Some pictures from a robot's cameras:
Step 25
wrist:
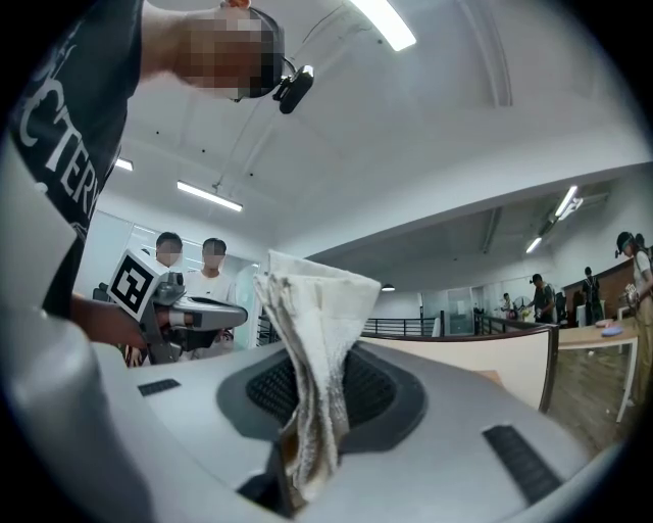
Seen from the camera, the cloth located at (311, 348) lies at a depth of 0.3ft.
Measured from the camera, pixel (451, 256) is 14.2ft away.
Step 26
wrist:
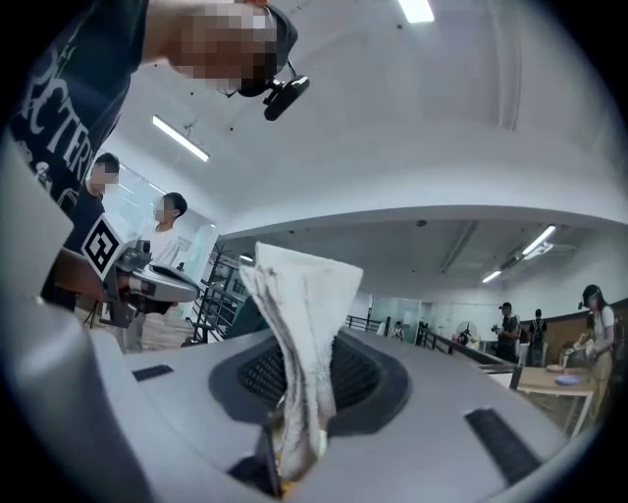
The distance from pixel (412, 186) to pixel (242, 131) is 9.7ft.
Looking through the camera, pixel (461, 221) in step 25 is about 9.3ft away.
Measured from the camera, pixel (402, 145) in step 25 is 5.8ft away.
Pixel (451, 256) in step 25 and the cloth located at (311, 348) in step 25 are 19.5ft apart.
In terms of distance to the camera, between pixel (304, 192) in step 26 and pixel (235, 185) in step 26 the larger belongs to pixel (235, 185) in step 26.
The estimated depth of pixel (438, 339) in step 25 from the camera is 3.4ft.
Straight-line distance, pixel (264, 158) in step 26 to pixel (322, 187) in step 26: 5.9ft.
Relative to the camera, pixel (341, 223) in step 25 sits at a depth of 7.4ft.
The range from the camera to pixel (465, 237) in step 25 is 11.0ft.
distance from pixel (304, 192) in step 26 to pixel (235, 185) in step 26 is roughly 7.9ft
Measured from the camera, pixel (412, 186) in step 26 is 3.8ft away.
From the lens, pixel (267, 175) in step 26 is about 9.9ft away.
